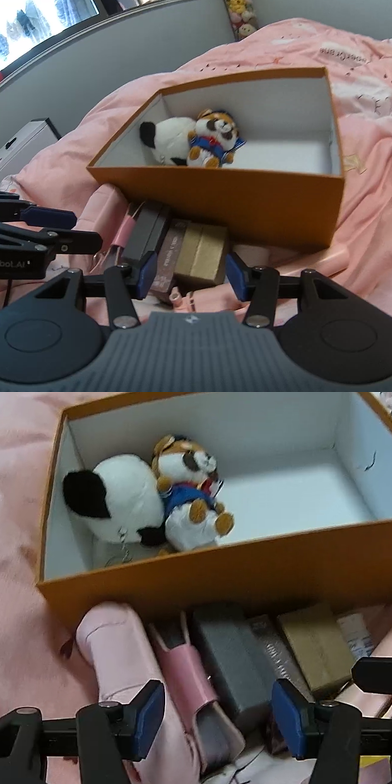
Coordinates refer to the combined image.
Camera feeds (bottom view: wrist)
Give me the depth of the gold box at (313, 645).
9.6 in
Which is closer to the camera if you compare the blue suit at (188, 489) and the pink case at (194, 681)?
the pink case
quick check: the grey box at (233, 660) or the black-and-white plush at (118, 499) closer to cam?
the grey box
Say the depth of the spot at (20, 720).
3.4 in
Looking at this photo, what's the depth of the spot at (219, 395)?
13.0 in
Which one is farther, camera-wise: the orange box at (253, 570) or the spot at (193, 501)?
the spot at (193, 501)
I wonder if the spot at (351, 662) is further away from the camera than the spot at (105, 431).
no
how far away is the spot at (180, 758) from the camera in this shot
6.8 in
